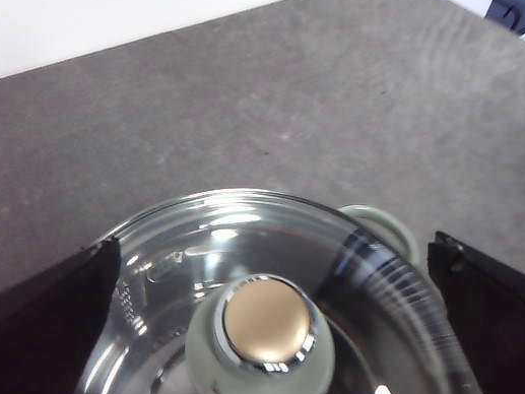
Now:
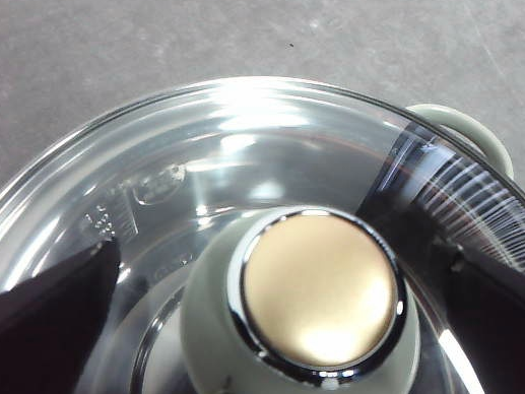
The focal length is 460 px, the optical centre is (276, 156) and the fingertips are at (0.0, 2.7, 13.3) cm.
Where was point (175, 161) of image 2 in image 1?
[176, 249]
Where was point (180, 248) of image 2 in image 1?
[178, 318]
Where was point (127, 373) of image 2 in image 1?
out of view
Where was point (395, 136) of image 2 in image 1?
[333, 229]
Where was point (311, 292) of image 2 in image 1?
[262, 323]
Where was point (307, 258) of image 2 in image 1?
[259, 304]
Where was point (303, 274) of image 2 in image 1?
[257, 313]
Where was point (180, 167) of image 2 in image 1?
[180, 253]
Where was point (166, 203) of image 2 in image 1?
[170, 280]
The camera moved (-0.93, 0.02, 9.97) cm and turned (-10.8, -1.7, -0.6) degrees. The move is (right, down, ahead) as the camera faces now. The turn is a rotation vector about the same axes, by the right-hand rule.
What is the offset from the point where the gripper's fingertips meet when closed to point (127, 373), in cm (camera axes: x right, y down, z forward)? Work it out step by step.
Match in image 1: out of view, so can't triangulate
Estimated depth: about 23.5 cm
Right of the camera = (x - centre x) * depth / focal length = (127 - 276) * 23.5 / 460 = -7.6 cm
Down from the camera = (y - centre y) * depth / focal length = (373 - 156) * 23.5 / 460 = 11.1 cm
From the fingertips = (right, down, depth) - fingertips = (-7.6, 11.1, 23.5) - (0.0, 2.7, 13.3) = (-7.6, 8.4, 10.2) cm
If I closed now, would that point be between the fingertips? no
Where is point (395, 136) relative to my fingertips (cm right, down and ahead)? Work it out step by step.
Match in image 1: (333, 229)
Lens distortion: small
With the camera's turn undone = (333, 229) rotated by (10.8, 1.7, 0.6) degrees = (346, 142)
Disparity in x = 346 - 395 = -49 px
Pixels from centre = 346 - 276 = 70 px
Depth = (focal length * move right - pixels from centre * move ahead) / disparity = (460 * (-0.93) - 70 * 9.97) / (-49) = (-427.8 - 697.9) / (-49) = -1125.7 / (-49) = 23.0 cm
Right of the camera = (x - centre x) * depth / focal length = (395 - 276) * 23.0 / 460 = 6.0 cm
Down from the camera = (y - centre y) * depth / focal length = (136 - 156) * 23.0 / 460 = -1.0 cm
From the fingertips = (right, down, depth) - fingertips = (6.0, -1.0, 23.0) - (0.0, 2.7, 13.3) = (6.0, -3.7, 9.7) cm
If I closed now, would that point be between the fingertips? no
